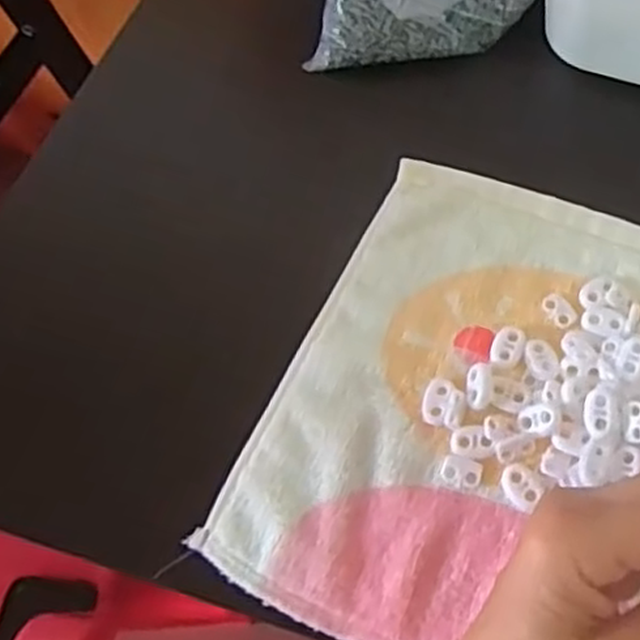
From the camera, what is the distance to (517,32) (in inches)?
17.99

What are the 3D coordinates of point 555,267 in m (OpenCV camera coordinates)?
(0.123, -0.028, 0.400)

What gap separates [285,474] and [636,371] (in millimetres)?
169

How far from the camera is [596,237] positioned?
1.324 ft

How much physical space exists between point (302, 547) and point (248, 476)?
0.042 meters

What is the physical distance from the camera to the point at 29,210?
48.3cm

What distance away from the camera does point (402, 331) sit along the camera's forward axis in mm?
403

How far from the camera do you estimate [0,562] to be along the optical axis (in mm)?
863

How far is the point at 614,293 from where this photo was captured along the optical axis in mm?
381

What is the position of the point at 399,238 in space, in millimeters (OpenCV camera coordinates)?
(43, -44, 420)

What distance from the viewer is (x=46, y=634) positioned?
0.651 meters

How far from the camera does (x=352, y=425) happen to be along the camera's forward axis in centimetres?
38.7

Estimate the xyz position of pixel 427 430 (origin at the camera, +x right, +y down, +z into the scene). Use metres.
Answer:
(0.053, 0.051, 0.382)

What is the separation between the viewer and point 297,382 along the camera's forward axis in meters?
0.403

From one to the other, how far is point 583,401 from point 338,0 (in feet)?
0.896

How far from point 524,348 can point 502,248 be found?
59mm
